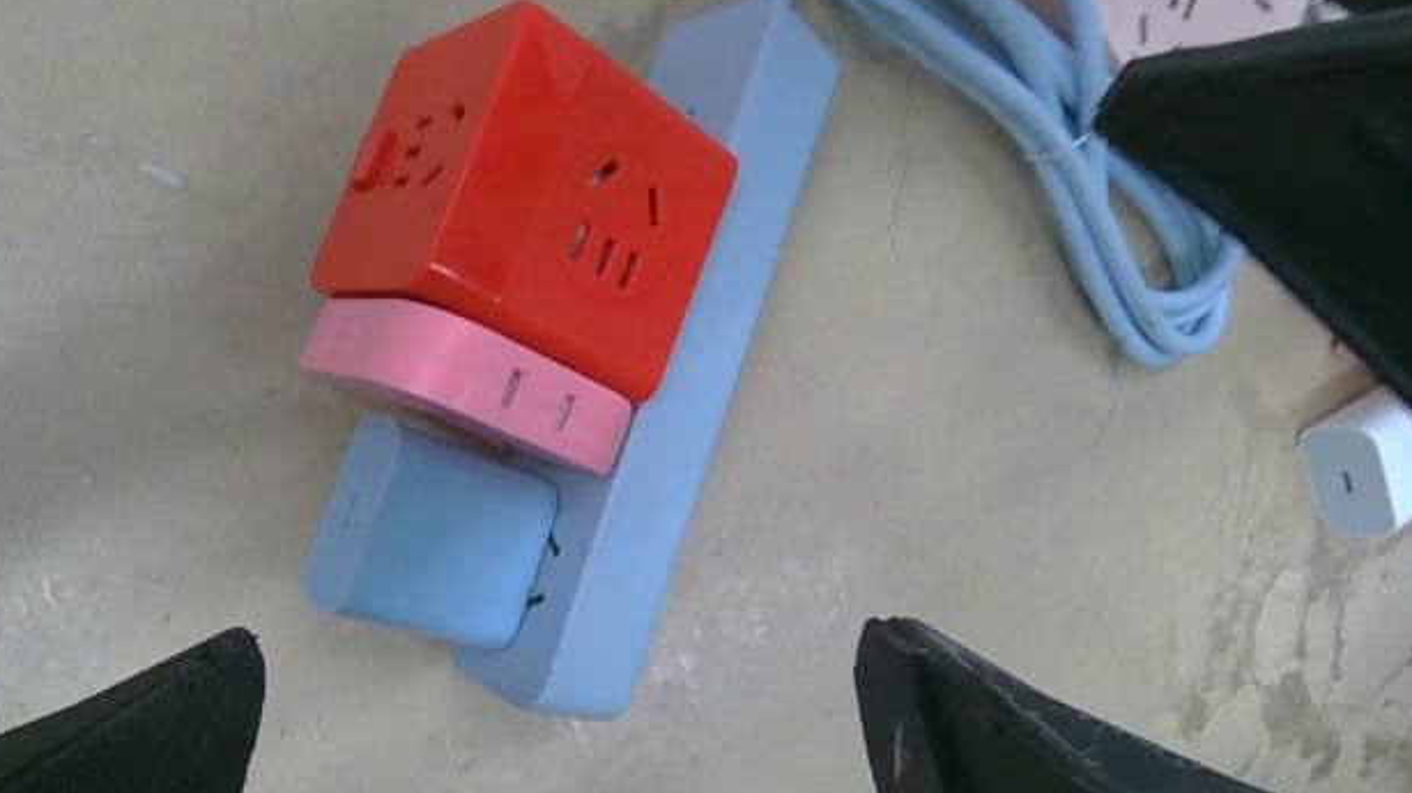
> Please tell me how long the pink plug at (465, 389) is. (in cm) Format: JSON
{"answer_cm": 6.7}
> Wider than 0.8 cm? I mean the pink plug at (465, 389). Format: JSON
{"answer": true}
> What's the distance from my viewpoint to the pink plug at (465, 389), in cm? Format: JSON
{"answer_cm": 17.8}
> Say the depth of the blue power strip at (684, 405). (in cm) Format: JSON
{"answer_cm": 22.2}
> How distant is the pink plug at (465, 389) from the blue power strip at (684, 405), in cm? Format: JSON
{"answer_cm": 6.0}
